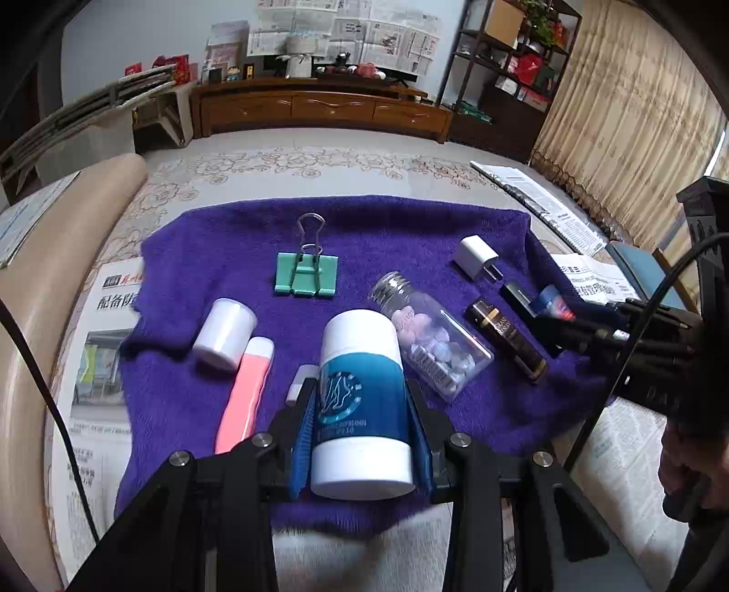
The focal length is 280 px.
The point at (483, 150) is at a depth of 1.985 m.
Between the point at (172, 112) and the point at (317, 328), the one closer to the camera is the point at (317, 328).
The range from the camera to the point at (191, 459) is 0.064 m.
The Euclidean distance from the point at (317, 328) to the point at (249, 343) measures 0.045 m.
